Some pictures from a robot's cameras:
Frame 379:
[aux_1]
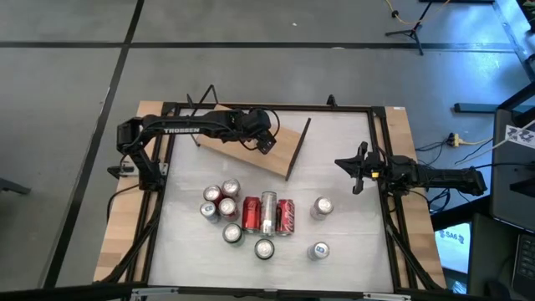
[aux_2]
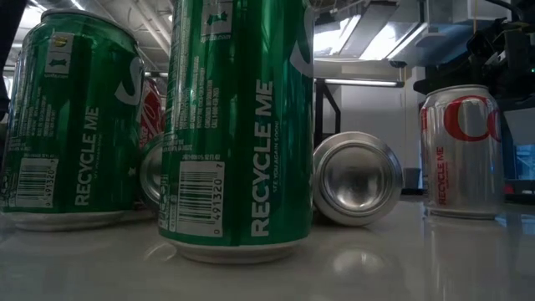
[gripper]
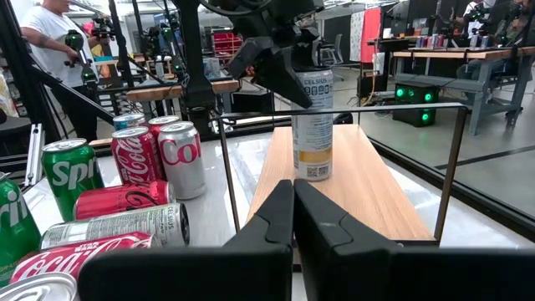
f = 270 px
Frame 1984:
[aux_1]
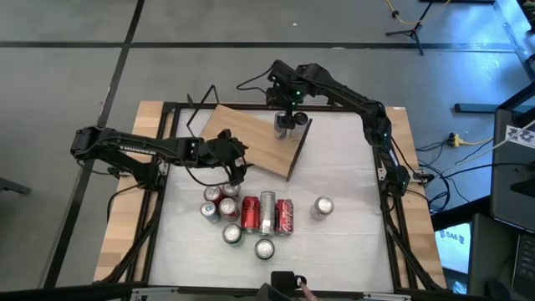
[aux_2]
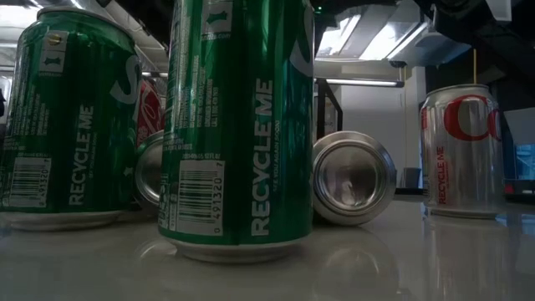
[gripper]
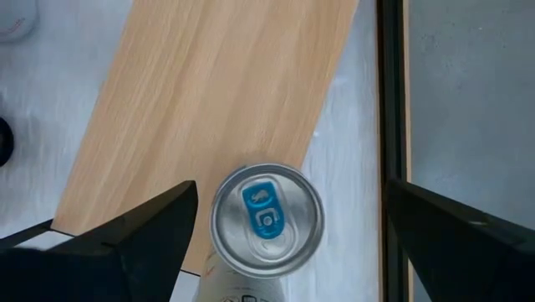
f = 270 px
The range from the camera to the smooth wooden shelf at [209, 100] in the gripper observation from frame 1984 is 9.8 inches.
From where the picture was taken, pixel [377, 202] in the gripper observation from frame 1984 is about 12.3 inches away.
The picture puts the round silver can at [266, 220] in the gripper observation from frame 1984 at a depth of 4.7 inches.
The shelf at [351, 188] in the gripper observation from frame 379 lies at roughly 13.8 inches from the camera.
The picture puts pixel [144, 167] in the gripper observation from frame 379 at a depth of 16.8 inches.
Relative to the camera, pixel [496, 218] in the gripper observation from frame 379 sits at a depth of 13.7 inches.
